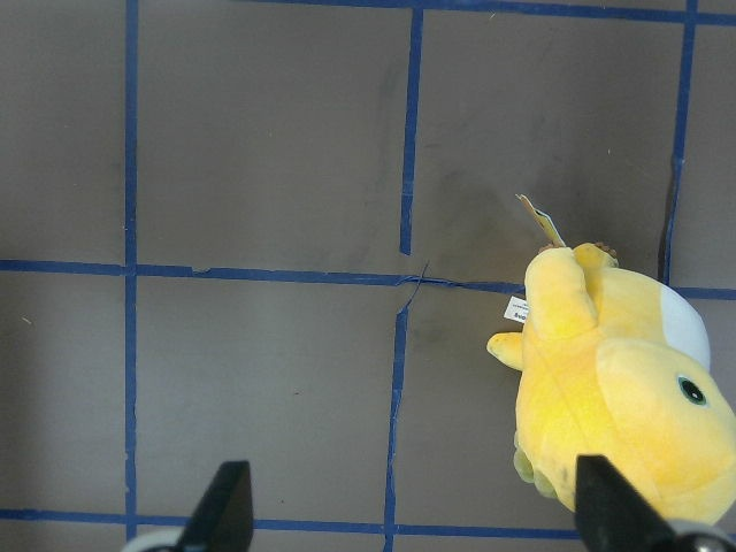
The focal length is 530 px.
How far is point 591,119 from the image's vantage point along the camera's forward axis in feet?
1.519

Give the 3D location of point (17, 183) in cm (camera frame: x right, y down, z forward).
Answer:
(-30.9, -8.3, 46.7)

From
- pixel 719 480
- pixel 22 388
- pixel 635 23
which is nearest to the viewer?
pixel 719 480

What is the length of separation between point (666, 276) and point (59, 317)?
1.791 feet

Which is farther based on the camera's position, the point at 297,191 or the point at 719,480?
the point at 297,191

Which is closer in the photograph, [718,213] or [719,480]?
[719,480]

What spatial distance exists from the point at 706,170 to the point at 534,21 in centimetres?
20.0

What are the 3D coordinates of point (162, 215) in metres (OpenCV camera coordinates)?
(-0.182, -0.055, 0.471)

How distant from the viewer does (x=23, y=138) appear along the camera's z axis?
1.519 ft

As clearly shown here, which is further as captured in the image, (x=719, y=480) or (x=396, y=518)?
(x=396, y=518)

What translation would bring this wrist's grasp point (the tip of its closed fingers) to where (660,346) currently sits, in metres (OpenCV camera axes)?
(0.157, -0.018, 0.150)

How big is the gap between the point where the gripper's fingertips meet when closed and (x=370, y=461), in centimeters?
35.2

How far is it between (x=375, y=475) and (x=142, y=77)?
0.410 metres

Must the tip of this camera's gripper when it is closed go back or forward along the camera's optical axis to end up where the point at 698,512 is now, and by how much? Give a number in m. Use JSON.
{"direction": "forward", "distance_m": 0.116}

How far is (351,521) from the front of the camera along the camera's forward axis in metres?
0.500

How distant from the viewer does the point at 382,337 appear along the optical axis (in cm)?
48.2

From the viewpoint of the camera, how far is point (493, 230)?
473mm

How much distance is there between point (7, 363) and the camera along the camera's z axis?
484mm

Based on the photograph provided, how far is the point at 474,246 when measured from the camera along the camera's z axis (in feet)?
1.555

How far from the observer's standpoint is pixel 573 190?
18.47 inches

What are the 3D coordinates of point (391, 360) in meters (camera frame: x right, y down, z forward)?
(0.020, 0.075, 0.484)

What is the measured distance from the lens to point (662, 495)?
0.277m

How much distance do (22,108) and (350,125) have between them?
0.284m

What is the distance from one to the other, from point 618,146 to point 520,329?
0.594 ft

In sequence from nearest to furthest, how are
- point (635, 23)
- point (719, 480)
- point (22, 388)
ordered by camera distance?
point (719, 480), point (635, 23), point (22, 388)

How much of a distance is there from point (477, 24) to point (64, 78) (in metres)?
0.357

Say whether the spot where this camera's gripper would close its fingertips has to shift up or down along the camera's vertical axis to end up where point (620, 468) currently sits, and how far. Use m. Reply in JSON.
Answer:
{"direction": "down", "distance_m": 0.044}
